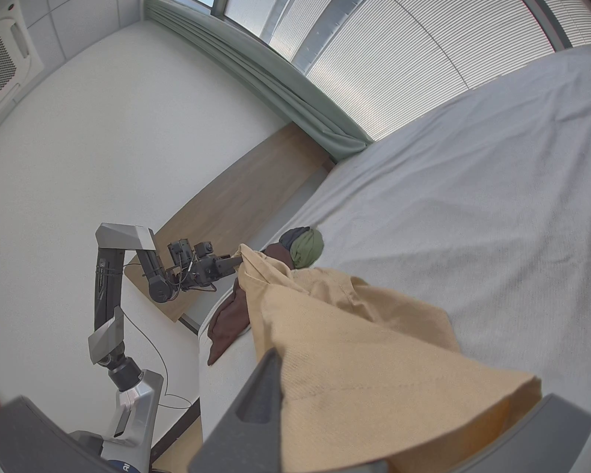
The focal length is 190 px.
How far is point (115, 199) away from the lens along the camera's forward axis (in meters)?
0.81

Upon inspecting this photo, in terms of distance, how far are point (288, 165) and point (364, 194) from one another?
793 mm

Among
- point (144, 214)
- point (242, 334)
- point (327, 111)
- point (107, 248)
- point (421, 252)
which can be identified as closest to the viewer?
point (421, 252)

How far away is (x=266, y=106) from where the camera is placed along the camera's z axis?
4.383 feet

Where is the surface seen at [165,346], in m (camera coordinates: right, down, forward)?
(-0.699, 0.588, 0.805)

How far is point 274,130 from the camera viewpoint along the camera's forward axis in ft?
4.36

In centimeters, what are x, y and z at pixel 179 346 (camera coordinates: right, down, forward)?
(-62.7, 59.0, 83.8)

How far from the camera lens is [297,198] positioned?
1256 mm

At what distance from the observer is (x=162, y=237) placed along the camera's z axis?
875 millimetres

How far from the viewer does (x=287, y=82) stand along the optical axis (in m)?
1.06

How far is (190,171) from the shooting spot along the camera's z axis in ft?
3.38

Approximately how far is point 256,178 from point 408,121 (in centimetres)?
98.7

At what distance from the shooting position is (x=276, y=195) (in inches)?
46.52

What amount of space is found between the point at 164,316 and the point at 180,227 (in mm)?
489

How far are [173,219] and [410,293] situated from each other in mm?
1073

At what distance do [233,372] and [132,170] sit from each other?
119.3 centimetres

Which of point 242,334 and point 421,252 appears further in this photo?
point 242,334

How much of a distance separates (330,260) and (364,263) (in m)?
0.11

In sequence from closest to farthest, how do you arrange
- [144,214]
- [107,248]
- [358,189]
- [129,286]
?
[107,248] → [358,189] → [129,286] → [144,214]

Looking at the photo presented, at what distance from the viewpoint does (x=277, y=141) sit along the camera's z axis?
1244 millimetres

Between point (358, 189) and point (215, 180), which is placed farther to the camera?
point (215, 180)

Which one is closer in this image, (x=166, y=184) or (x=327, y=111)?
(x=166, y=184)

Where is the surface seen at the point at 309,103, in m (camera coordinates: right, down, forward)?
(0.102, -0.865, 1.118)
